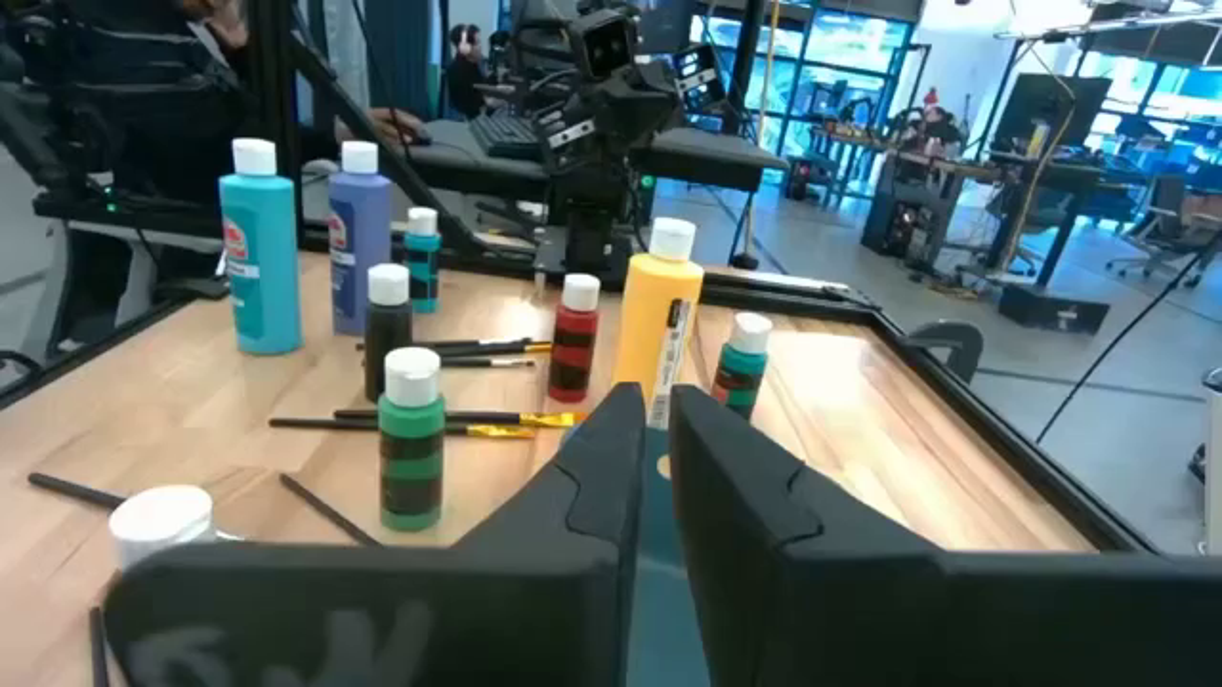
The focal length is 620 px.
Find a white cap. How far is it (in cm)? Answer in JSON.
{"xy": [413, 363], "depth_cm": 30.9}
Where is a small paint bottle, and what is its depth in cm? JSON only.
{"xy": [409, 403], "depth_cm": 30.8}
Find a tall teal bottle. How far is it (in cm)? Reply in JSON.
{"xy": [256, 191], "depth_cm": 42.8}
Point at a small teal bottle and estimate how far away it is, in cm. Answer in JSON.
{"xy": [745, 352], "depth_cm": 43.6}
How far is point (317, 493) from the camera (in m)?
0.354
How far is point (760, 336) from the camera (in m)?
0.434
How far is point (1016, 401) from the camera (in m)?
2.747
